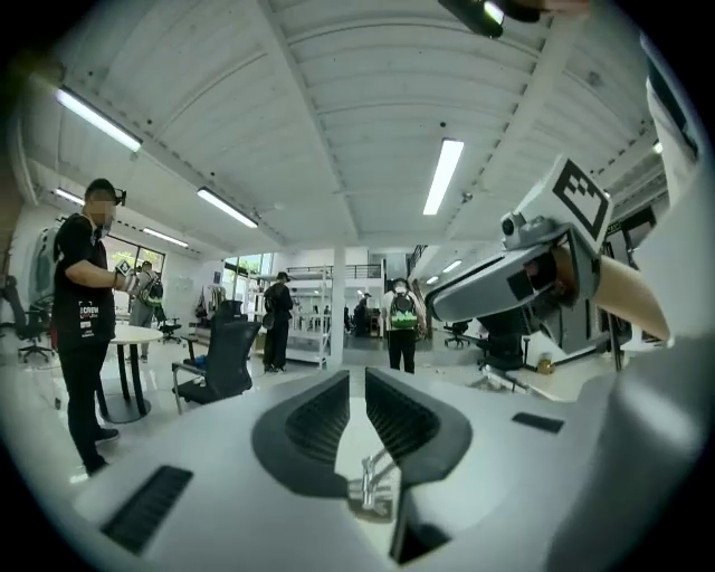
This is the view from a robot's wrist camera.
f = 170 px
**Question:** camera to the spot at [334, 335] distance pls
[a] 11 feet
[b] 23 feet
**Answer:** [a] 11 feet

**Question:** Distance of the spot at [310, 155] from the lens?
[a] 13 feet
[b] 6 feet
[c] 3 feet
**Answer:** [b] 6 feet

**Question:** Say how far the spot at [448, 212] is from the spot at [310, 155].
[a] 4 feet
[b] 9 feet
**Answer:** [b] 9 feet

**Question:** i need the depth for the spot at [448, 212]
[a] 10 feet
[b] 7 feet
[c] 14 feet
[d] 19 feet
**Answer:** [a] 10 feet

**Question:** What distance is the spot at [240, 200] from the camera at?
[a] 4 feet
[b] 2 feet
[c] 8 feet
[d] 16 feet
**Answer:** [c] 8 feet

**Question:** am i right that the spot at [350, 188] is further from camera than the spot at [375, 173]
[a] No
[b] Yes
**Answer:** [b] Yes

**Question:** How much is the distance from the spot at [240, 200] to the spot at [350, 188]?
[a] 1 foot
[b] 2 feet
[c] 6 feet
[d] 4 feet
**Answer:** [c] 6 feet

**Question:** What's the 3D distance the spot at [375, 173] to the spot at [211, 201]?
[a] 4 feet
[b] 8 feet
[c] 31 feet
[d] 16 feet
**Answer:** [b] 8 feet

